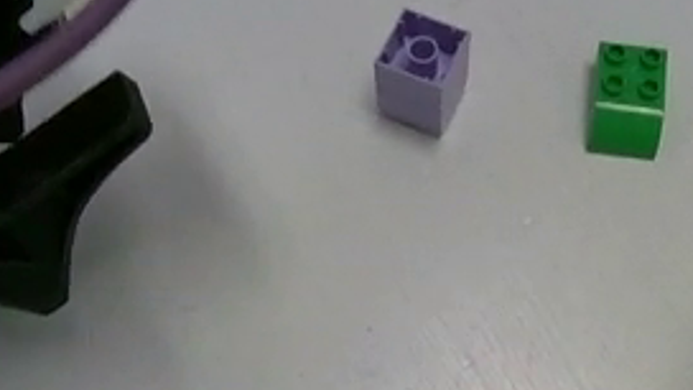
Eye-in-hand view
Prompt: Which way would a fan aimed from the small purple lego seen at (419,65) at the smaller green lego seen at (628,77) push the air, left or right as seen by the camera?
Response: right

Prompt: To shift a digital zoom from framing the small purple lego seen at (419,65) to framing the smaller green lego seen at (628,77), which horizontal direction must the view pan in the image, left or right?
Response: right

